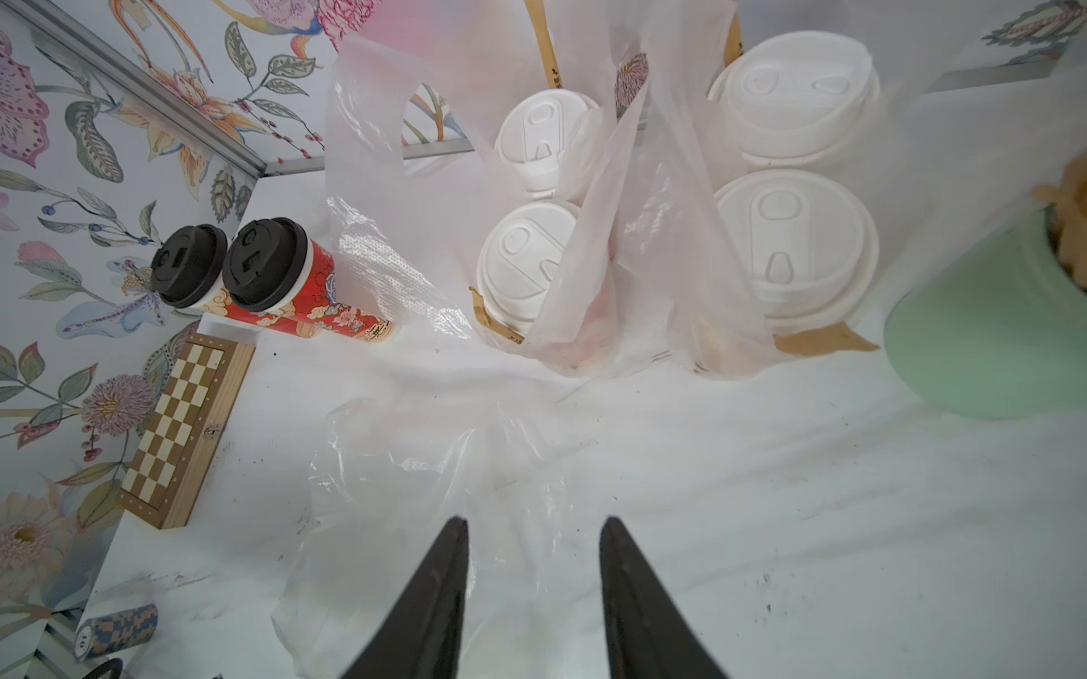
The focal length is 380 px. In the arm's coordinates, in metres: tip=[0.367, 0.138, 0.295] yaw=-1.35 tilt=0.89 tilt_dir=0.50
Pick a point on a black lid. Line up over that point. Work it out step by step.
Black lid: at (266, 256)
Going straight down, the gripper lands at: (635, 505)
Gap right in the image ≈ -0.286 m
Gap up in the image ≈ 0.189 m
Image right, in the arm's axes = (cos(yaw), sin(yaw)) = (cos(-1.35), sin(-1.35)) = (0.219, -0.976)
Image up, in the arm's axes = (-sin(yaw), cos(yaw)) = (0.976, 0.219)
Move = gap right * image right + gap up * image up = -0.286 * (0.219, -0.976) + 0.189 * (0.976, 0.219) = (0.122, 0.321) m
Goal = tip + move = (0.367, 0.138) + (0.122, 0.321) = (0.489, 0.459) m
Length of the move = sqrt(0.122^2 + 0.321^2) = 0.343 m
Lined up to begin with (within 0.02 m)? 0.343 >= 0.02, so no
